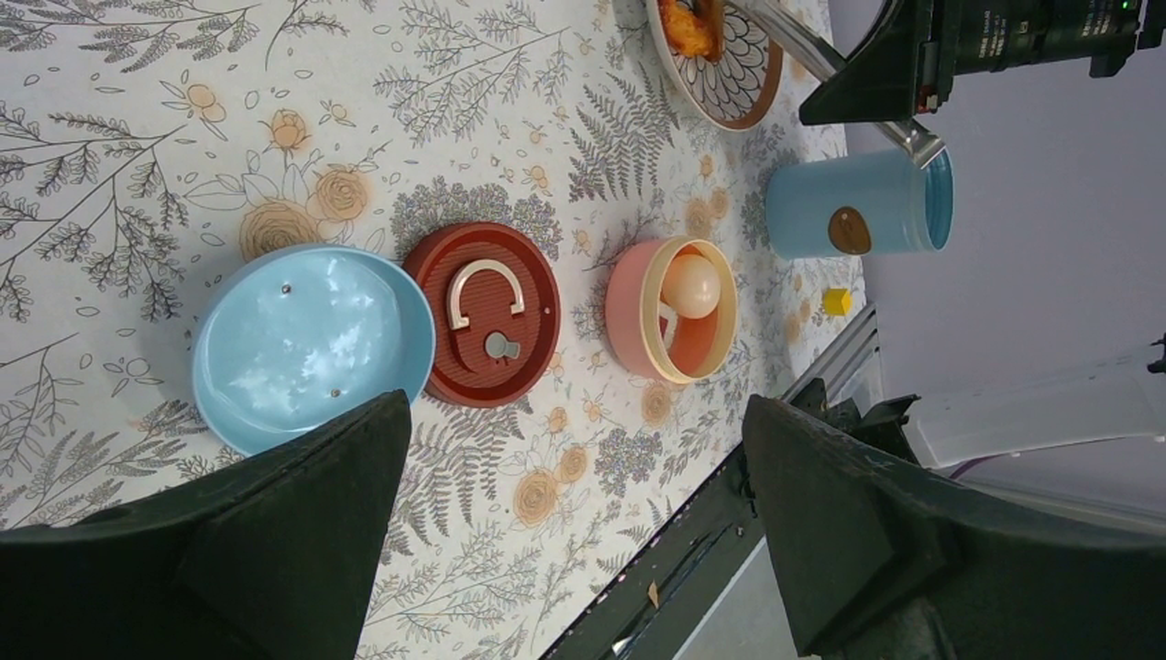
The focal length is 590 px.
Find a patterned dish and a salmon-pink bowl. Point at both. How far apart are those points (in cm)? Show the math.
Patterned dish: at (730, 88), depth: about 55.3 cm
Salmon-pink bowl: at (653, 363), depth: about 44.1 cm
Offset in the image plane: about 26.7 cm
Depth offset = 55.3 - 44.1 = 11.2 cm
Distance = sqrt(offset in the image plane^2 + depth offset^2) = sqrt(26.7^2 + 11.2^2) = 29.0 cm
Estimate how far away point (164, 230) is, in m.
0.26
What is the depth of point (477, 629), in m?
0.39
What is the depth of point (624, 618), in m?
0.50
